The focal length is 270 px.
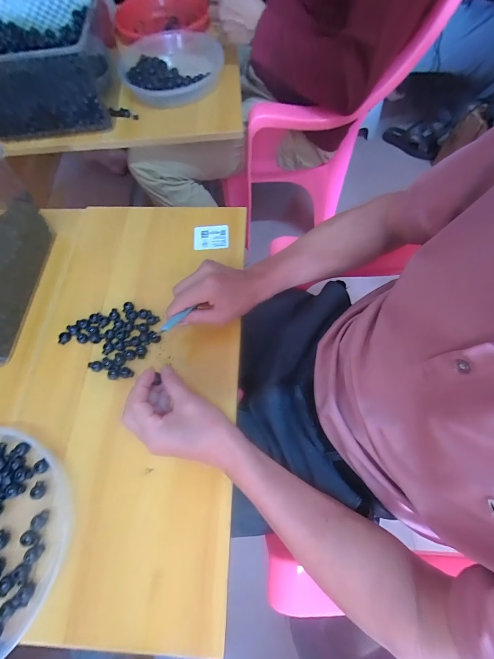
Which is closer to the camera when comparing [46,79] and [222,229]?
[222,229]

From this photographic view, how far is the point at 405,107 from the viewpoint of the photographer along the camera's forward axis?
1.192 m

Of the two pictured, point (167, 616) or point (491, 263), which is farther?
point (167, 616)

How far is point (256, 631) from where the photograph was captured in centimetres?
65.5

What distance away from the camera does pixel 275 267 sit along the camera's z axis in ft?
1.255

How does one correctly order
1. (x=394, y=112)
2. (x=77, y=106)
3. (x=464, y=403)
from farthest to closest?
(x=394, y=112)
(x=77, y=106)
(x=464, y=403)

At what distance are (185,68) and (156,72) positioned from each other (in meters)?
0.064

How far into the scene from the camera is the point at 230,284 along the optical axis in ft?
1.137

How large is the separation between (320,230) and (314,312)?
0.131m

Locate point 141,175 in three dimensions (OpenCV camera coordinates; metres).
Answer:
(-0.252, -0.369, 0.653)

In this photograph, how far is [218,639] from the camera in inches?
11.20

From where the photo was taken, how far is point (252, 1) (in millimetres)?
527

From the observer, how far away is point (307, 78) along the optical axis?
54.0 cm

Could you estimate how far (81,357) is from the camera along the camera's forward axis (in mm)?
401

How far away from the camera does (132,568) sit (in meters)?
0.314

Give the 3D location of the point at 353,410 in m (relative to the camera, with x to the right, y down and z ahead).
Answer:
(0.124, 0.094, 0.319)

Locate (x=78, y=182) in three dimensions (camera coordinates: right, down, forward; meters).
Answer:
(-0.818, -0.715, 1.328)

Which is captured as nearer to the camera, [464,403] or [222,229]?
[464,403]

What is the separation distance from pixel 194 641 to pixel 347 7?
101.7 cm

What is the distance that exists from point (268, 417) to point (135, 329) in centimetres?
23.9

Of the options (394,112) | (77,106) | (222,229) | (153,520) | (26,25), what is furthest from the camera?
(394,112)

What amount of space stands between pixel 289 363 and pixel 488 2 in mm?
1403

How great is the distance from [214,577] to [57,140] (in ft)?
2.681
